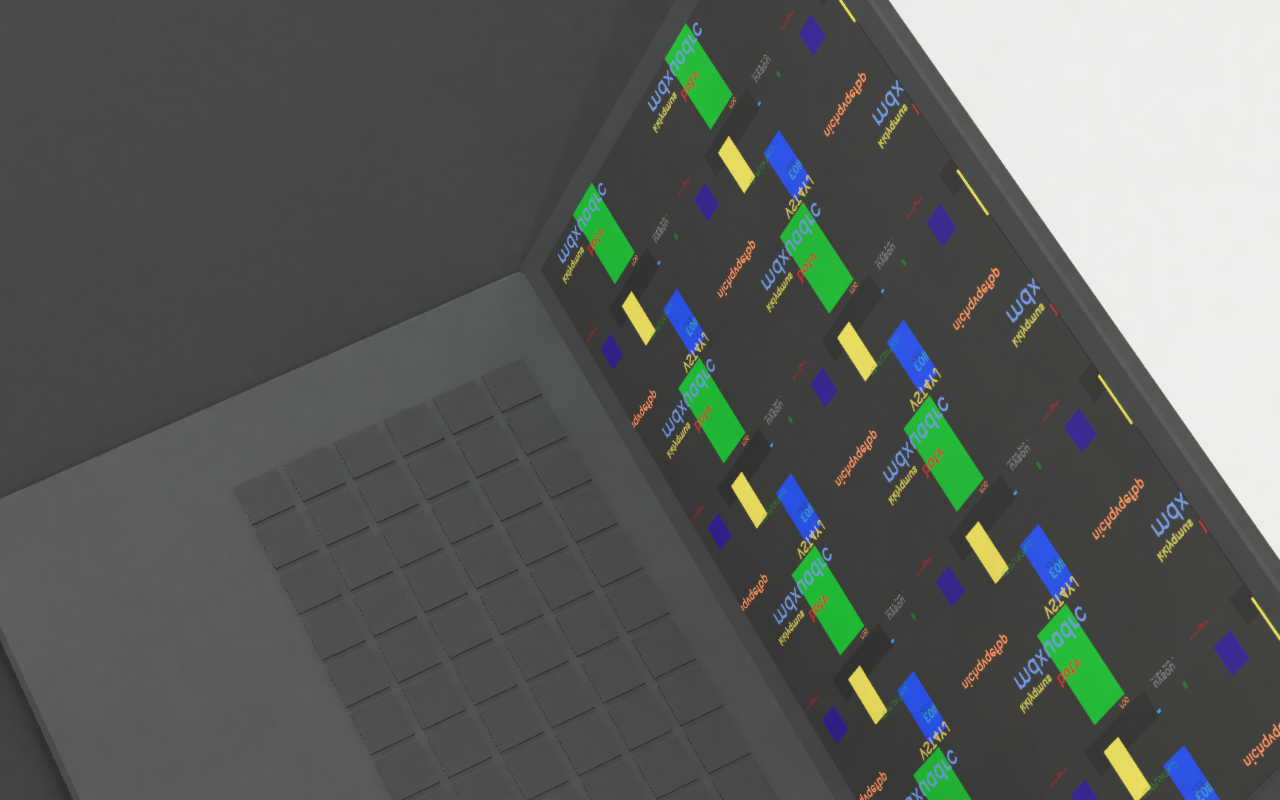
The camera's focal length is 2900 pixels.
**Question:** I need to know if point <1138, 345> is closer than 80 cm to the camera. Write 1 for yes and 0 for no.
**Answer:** 0

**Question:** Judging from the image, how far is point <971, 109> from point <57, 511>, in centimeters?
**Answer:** Looks like 97 cm.

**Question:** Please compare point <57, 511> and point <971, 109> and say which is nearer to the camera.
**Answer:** The nearer one is point <57, 511>.

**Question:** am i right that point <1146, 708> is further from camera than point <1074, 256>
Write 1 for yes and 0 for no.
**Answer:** 0

